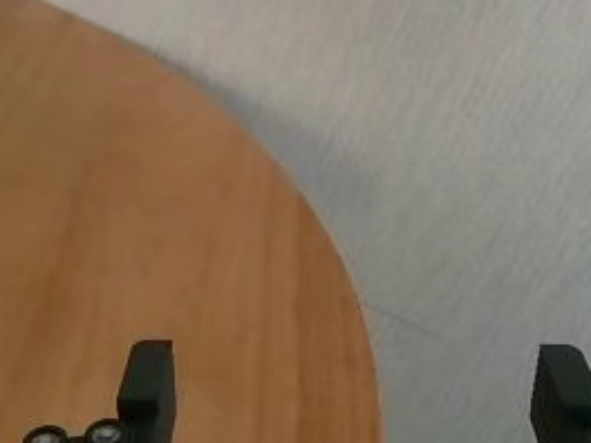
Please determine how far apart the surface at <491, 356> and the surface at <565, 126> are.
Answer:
Approx. 17.9 centimeters.
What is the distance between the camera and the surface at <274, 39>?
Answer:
Approx. 55.5 centimeters.
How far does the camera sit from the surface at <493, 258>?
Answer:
Approx. 58.9 centimeters.
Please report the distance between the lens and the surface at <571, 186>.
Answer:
Approx. 55.1 centimeters.
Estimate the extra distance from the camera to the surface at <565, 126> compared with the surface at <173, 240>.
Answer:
Approx. 11.1 centimeters.
